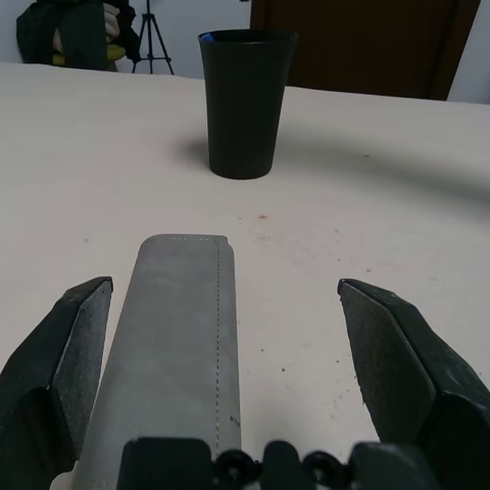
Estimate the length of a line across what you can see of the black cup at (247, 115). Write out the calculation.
True span ≈ 13.4 cm
Opposite edges: (247, 30), (247, 179)
Span in pixels = 179 - 30 = 149 px
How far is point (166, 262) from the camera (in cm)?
22.1
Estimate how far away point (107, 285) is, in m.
0.115
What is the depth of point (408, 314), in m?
0.092
